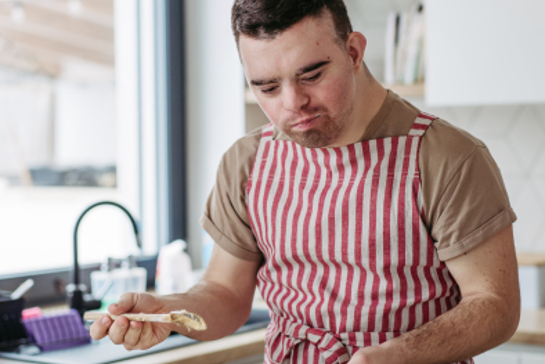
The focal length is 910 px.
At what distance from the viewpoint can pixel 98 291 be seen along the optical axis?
8.56 feet

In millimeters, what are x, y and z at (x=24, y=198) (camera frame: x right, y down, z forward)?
(-798, 53, 2910)

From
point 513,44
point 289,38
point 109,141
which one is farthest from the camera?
point 109,141

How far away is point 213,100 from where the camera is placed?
10.6 feet

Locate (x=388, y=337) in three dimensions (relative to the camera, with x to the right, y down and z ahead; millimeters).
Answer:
(191, 256, 1497)

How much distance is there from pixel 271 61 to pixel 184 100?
78.7 inches

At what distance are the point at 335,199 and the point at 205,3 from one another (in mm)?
1857

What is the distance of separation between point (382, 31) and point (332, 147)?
1.74 metres

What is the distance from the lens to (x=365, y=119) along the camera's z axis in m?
1.54

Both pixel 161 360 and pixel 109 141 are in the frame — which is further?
pixel 109 141

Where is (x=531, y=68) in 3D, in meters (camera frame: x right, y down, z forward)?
(0.74, -0.32, 2.60)

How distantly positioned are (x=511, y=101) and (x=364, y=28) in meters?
0.78

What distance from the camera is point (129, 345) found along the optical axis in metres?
1.33

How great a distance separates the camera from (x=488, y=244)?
1.42 meters

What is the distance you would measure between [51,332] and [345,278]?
39.8 inches

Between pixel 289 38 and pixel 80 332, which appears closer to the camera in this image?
pixel 289 38

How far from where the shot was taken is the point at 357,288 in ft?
4.98

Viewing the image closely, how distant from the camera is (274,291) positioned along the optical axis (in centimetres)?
163

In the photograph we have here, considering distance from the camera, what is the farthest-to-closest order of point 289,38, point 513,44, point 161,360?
point 513,44 > point 161,360 > point 289,38

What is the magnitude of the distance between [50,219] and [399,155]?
1785mm

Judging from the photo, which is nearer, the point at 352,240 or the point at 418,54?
the point at 352,240

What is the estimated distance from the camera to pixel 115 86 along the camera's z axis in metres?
3.26

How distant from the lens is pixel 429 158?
1483mm
